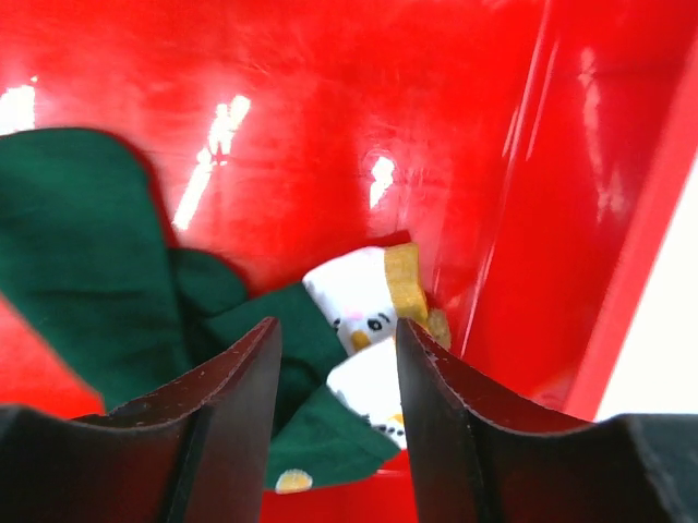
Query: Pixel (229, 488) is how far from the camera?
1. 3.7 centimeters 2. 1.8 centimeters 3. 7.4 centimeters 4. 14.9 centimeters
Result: 3
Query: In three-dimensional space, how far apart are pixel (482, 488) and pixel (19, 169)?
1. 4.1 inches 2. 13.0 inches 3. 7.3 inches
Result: 3
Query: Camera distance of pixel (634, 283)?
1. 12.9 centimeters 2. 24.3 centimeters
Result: 1
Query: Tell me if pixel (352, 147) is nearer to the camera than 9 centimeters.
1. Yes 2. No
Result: 2
